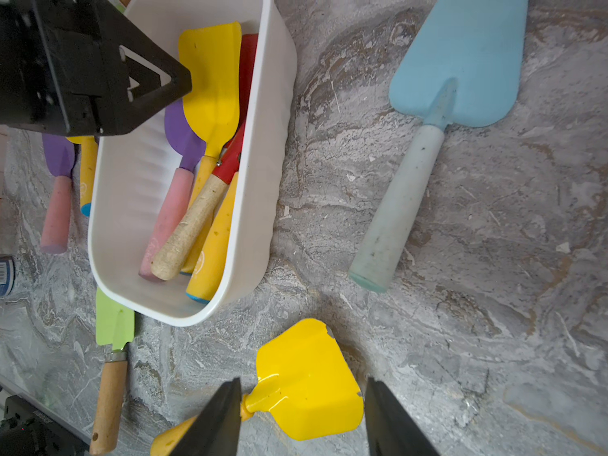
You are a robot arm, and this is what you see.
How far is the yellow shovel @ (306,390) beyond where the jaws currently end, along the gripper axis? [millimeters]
77 mm
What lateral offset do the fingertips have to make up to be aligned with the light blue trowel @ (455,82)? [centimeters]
right 9.6 cm
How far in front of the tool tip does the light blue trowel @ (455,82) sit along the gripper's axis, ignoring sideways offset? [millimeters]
139 mm
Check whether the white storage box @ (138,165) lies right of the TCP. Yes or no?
no
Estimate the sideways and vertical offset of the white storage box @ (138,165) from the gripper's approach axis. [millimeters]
left 160 mm and up 32 mm
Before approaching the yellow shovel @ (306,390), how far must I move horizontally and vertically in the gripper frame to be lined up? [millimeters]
left 1 mm and down 101 mm
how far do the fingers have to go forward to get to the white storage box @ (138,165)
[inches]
7.8 in
